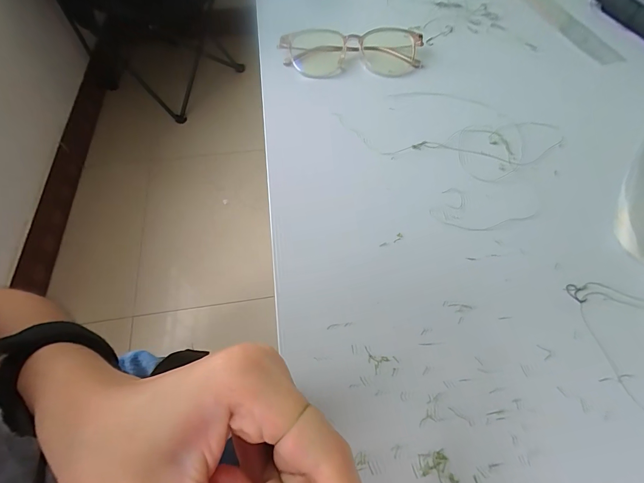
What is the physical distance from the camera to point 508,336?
0.20m

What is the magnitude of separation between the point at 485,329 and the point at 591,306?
0.237 feet

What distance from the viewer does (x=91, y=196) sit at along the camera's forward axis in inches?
47.91

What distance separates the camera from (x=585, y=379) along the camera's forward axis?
192 mm

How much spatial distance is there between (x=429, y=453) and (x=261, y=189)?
95.3cm

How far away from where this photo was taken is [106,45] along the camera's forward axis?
1106 mm

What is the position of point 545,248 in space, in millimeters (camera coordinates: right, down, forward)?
(153, 5, 231)

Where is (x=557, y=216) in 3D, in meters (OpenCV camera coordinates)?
(0.169, -0.018, 0.242)

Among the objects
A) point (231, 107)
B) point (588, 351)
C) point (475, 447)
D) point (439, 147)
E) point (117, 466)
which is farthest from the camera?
point (231, 107)

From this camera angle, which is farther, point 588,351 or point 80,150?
point 80,150

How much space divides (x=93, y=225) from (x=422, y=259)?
1366 mm

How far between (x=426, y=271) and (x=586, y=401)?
11.0cm

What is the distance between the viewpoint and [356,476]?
104 mm

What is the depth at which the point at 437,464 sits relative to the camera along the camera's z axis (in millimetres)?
171

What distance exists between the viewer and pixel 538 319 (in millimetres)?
208

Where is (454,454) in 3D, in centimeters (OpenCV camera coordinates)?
(6.8, 11.0, 17.3)

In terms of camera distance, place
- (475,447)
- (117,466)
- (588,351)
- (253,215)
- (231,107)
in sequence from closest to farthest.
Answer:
(117,466) → (475,447) → (588,351) → (253,215) → (231,107)

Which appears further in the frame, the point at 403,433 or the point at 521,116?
the point at 521,116

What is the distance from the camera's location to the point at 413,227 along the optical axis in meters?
0.24

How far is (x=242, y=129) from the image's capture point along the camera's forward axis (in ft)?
3.95

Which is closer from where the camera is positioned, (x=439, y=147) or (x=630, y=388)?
(x=630, y=388)

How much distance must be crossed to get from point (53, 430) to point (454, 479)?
0.18 metres

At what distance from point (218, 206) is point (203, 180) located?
10.3 cm
